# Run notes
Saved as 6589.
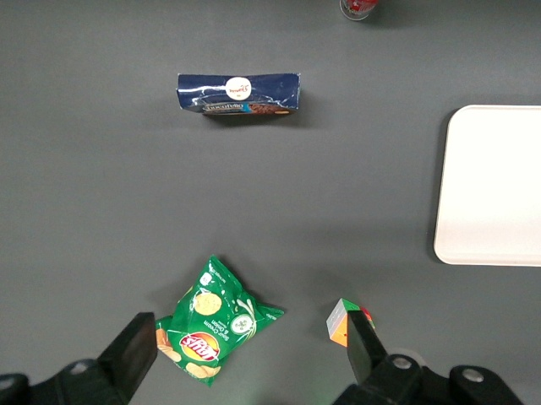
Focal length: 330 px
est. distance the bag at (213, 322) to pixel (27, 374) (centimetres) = 40.4
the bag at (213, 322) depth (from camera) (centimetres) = 54.6
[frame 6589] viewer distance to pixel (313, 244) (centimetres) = 56.7
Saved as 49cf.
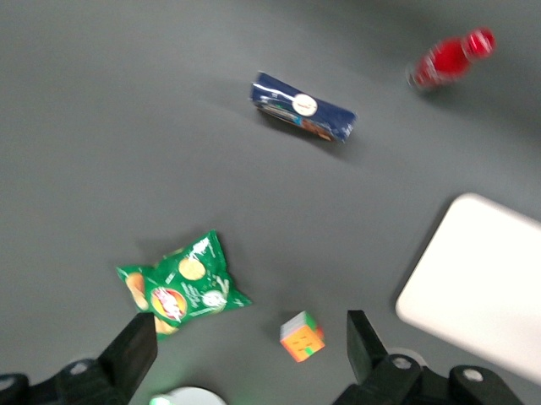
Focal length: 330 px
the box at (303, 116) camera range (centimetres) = 47.0
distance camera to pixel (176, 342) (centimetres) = 61.8
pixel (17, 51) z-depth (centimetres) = 52.8
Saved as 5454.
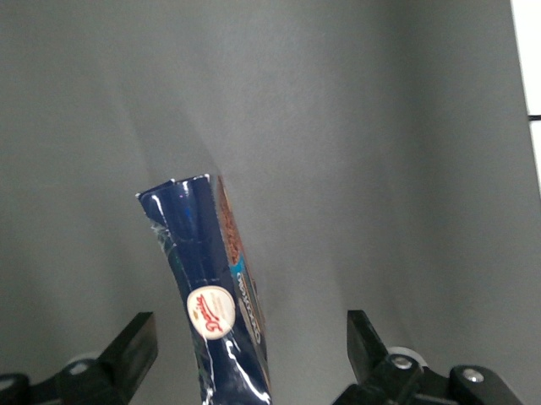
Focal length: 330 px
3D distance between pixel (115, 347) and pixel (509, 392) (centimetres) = 12.5
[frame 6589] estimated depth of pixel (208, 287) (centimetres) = 54.0
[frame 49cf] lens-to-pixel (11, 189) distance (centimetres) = 57.2
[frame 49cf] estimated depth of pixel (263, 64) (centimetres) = 51.5
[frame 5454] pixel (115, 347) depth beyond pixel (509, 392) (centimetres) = 3.0
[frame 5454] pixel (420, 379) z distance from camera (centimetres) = 9.8
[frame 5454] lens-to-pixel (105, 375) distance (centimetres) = 10.6
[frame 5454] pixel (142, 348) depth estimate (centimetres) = 13.4
